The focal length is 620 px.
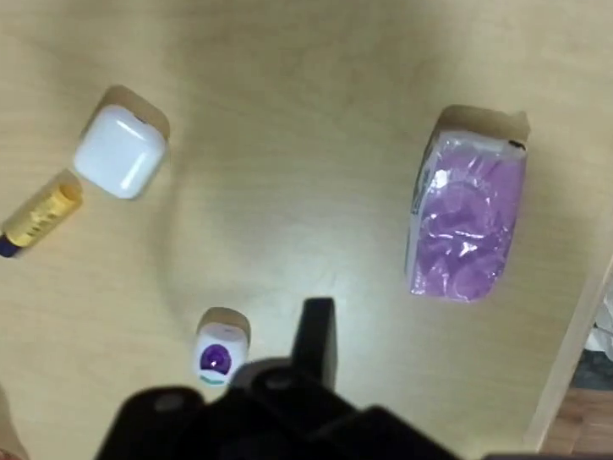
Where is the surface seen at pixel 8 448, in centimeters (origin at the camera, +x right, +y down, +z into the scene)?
(-24.6, 18.3, 54.7)

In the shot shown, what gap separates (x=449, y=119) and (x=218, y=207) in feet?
0.539

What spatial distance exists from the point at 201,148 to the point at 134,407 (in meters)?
0.319

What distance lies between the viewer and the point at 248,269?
0.449 meters

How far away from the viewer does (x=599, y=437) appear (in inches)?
55.45

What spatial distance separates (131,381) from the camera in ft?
1.650

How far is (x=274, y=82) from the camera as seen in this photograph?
392 mm

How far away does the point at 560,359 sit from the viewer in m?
0.446

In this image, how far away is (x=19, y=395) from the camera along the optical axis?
52.1 centimetres

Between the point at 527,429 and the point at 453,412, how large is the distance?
0.206ft

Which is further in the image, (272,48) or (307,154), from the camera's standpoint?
(307,154)

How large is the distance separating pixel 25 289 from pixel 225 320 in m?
0.144

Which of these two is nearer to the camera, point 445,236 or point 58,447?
point 445,236

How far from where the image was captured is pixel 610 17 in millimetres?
348

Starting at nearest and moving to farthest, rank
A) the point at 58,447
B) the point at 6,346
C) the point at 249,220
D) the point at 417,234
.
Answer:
the point at 417,234 < the point at 249,220 < the point at 6,346 < the point at 58,447

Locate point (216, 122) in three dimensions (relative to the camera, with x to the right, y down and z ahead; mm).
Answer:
(-55, -68, 407)

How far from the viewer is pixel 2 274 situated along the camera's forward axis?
47.5cm

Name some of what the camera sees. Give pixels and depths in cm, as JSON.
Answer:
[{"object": "pack", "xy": [468, 220], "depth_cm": 38.7}, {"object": "worktop", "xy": [292, 31], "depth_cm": 37.8}]
